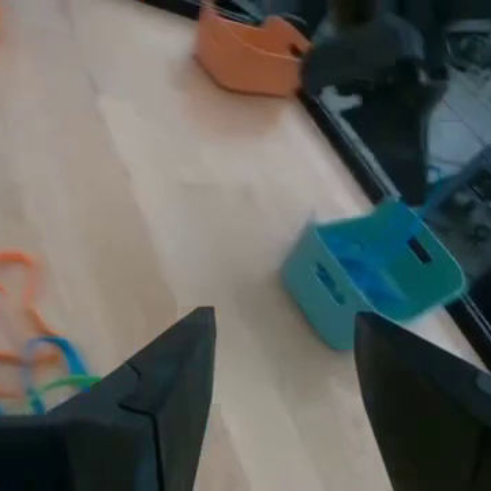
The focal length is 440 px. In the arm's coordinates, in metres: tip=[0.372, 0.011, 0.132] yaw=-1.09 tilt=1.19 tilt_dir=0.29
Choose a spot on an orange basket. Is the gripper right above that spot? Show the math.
Orange basket: at (247, 55)
Where the gripper would land: (132, 488)
Gap right in the picture ≈ 0.033 m
Gap up in the picture ≈ 0.415 m
Picture right, in the arm's axes = (cos(yaw), sin(yaw)) = (cos(-1.09), sin(-1.09)) = (0.462, -0.887)
Picture up, in the arm's axes = (-sin(yaw), cos(yaw)) = (0.887, 0.462)
Move = gap right * picture right + gap up * picture up = 0.033 * (0.462, -0.887) + 0.415 * (0.887, 0.462) = (0.383, 0.162) m
Goal = tip + move = (0.372, 0.011) + (0.383, 0.162) = (0.755, 0.173) m
Distance to move = sqrt(0.383^2 + 0.162^2) = 0.416 m
Lined up (within 0.02 m)? 0.416 >= 0.02, so no
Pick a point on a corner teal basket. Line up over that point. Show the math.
Corner teal basket: at (368, 263)
Where the gripper would land: (132, 488)
Gap right in the picture ≈ 0.189 m
Gap up in the picture ≈ 0.221 m
Picture right, in the arm's axes = (cos(yaw), sin(yaw)) = (cos(-1.09), sin(-1.09)) = (0.462, -0.887)
Picture up, in the arm's axes = (-sin(yaw), cos(yaw)) = (0.887, 0.462)
Move = gap right * picture right + gap up * picture up = 0.189 * (0.462, -0.887) + 0.221 * (0.887, 0.462) = (0.283, -0.066) m
Goal = tip + move = (0.372, 0.011) + (0.283, -0.066) = (0.655, -0.055) m
Distance to move = sqrt(0.283^2 + (-0.066)^2) = 0.291 m
Lined up before moving (within 0.02 m)? 0.291 >= 0.02, so no
